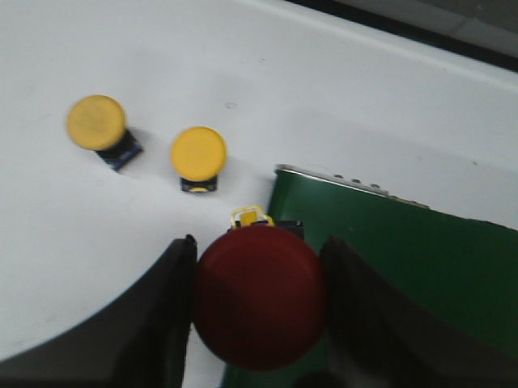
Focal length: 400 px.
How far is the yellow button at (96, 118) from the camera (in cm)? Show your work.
Actual span: about 3.7 cm
Endpoints: (96, 95), (96, 149)
Span in the image = 149 - 95 = 54 px
Distance = focal length * actual span / span in the image = 400 * 3.7 / 54 = 27.4 cm
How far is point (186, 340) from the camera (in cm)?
10.8
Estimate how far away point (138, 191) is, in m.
0.331
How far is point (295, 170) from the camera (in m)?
0.279
